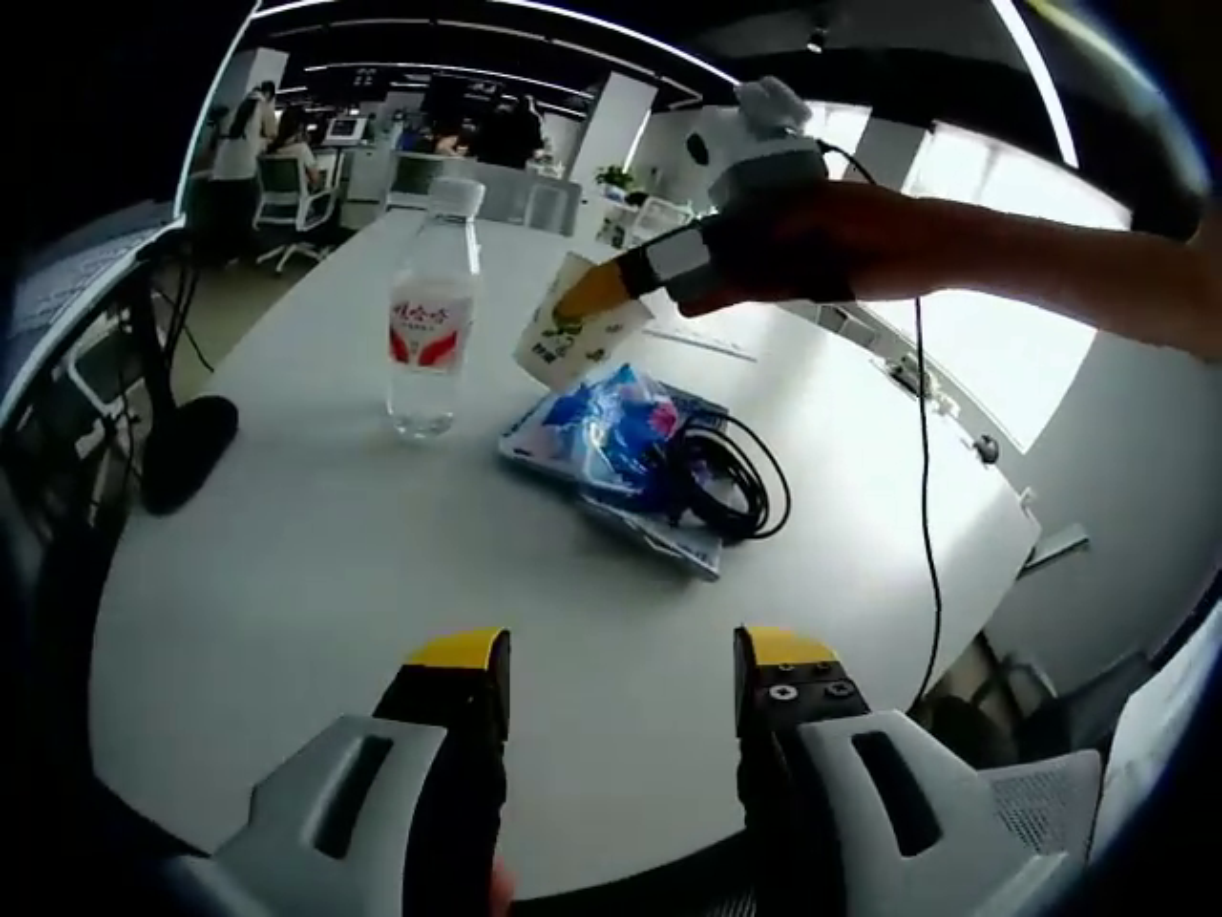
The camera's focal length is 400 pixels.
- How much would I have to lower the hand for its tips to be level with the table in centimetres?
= 8.4
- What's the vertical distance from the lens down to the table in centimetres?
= 19.6
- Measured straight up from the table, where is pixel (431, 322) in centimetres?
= 9.3
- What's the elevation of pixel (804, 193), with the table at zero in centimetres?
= 23.2
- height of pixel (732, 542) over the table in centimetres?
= 0.0
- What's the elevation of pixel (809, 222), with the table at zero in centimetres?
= 21.7
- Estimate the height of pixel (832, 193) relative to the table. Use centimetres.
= 24.1
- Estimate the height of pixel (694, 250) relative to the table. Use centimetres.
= 17.5
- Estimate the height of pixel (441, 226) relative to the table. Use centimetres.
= 14.6
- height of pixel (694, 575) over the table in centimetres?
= 0.0
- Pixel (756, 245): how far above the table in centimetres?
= 19.1
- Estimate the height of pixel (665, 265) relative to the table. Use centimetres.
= 16.1
